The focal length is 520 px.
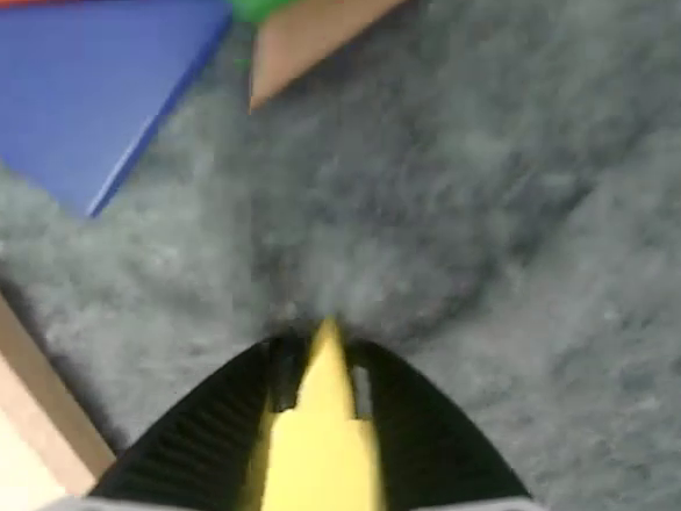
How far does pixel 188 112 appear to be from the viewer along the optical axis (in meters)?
0.095

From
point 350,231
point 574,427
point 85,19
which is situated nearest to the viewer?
point 85,19

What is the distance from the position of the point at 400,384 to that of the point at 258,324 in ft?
0.113

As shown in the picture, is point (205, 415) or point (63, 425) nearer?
point (205, 415)

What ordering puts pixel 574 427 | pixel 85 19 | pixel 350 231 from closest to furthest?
pixel 85 19
pixel 350 231
pixel 574 427

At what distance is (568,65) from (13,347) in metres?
0.122

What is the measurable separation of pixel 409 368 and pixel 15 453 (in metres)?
0.105

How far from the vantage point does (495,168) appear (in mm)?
98

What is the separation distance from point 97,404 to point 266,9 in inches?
4.00

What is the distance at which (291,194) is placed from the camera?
0.102 m

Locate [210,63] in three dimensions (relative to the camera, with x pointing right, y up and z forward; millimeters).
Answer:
(-22, 33, 91)

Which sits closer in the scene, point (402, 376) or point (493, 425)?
point (402, 376)

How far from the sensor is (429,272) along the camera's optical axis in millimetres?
109

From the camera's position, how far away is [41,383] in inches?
4.63

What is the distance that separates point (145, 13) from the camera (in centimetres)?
8.0

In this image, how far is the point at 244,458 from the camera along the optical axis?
8.6 centimetres

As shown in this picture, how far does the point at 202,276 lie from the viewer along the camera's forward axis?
0.112 meters

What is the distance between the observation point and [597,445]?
0.131 m

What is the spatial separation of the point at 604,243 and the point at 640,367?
3.6 cm

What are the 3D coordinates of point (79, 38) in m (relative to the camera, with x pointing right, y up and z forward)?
(-0.040, 0.033, 0.082)

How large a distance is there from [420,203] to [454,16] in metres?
0.033

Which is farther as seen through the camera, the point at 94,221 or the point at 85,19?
the point at 94,221

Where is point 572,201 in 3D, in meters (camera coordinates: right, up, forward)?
(0.045, 0.010, 0.100)
